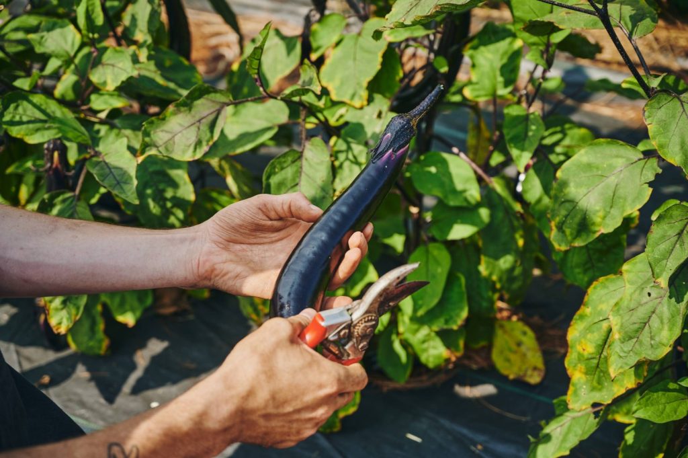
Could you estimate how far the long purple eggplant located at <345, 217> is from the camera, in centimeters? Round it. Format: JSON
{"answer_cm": 86}

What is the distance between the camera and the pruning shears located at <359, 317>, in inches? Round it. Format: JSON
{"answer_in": 32}

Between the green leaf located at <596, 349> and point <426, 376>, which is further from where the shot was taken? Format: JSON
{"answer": "point <426, 376>"}

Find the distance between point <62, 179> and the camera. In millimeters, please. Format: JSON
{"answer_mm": 1126}

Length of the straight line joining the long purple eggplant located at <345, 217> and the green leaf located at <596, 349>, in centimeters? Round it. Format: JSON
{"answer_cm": 29}

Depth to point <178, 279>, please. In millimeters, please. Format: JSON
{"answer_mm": 939}

